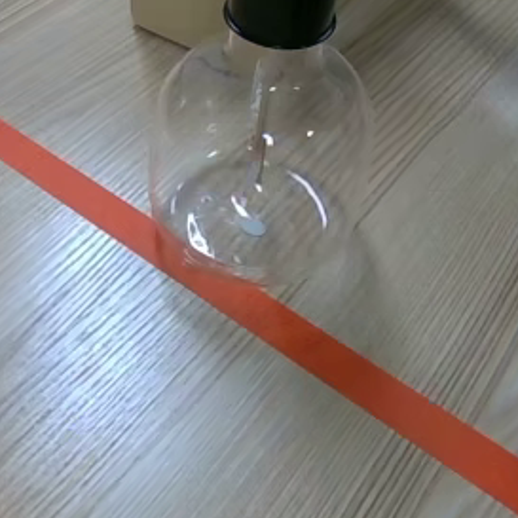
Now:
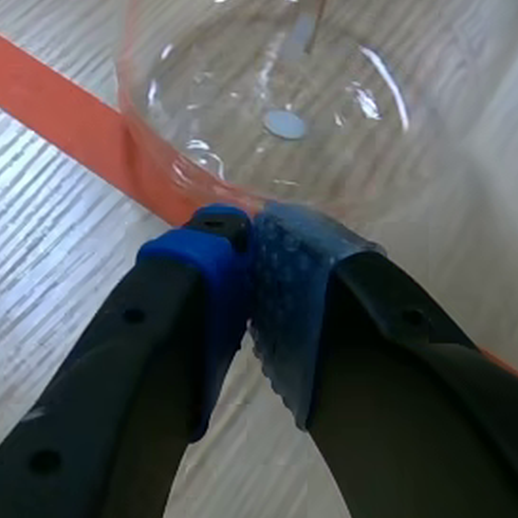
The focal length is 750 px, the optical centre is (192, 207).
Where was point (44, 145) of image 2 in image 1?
[108, 238]
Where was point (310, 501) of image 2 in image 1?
[249, 432]
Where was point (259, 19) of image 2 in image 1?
[239, 164]
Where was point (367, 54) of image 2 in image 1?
[304, 184]
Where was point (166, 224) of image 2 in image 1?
[177, 283]
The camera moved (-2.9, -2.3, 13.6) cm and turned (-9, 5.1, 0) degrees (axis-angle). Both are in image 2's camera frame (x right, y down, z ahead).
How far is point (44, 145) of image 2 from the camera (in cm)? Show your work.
Match in image 1: (108, 238)
Lens distortion: small
Without the rotation = (108, 238) rotated by (9, -5.1, 0) degrees = (39, 119)
Parallax in y = 119 - 145 = -26 px
Pixels from centre = 119 - 207 = -88 px
Depth = (focal length * move down - pixels from centre * move ahead) / parallax = (750 * (-2.3) - (-88) * 13.6) / (-26) = (-1725 - (-1196.8)) / (-26) = -528.2 / (-26) = 20.3 cm
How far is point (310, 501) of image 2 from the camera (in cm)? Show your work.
Match in image 1: (249, 432)
Lens distortion: small
Without the rotation = (249, 432) rotated by (9, -5.1, 0) degrees = (181, 308)
Parallax in y = 308 - 501 = -193 px
Pixels from centre = 308 - 207 = 101 px
Depth = (focal length * move down - pixels from centre * move ahead) / parallax = (750 * (-2.3) - 101 * 13.6) / (-193) = (-1725 - 1373.6) / (-193) = -3098.6 / (-193) = 16.1 cm
